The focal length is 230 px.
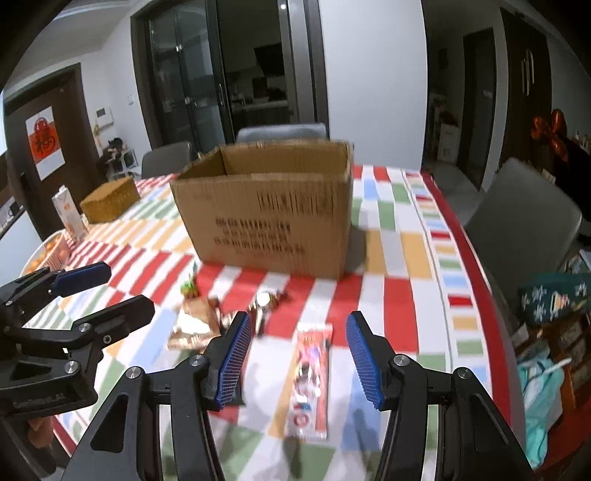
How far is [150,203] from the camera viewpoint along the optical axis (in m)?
0.606

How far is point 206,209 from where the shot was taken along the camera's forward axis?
0.901 feet

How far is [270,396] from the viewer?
0.200 meters

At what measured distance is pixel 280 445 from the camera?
159mm

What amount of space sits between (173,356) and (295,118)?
1694 millimetres

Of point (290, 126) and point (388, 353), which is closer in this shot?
point (388, 353)

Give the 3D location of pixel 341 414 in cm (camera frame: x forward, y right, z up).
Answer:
(17.9, 4.1, -15.5)

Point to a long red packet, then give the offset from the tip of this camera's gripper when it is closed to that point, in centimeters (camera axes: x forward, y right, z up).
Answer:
[312, 377], offset (7.5, 1.3, -8.5)

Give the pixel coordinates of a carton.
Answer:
(68, 217)

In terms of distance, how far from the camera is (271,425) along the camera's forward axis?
0.176 m

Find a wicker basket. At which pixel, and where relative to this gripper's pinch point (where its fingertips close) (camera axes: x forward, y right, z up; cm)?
(109,201), offset (39.9, -60.8, 20.6)

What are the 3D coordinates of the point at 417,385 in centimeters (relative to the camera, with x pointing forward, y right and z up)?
(6.1, 4.1, -4.5)

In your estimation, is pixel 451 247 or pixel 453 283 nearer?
pixel 453 283

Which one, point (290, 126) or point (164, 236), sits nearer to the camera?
point (164, 236)

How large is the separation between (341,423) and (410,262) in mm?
248

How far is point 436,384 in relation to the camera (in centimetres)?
6.4

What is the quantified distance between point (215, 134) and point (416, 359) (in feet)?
6.288

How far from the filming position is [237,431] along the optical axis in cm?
17.0

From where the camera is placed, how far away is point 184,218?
29.6cm

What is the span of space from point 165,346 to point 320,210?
0.261 meters
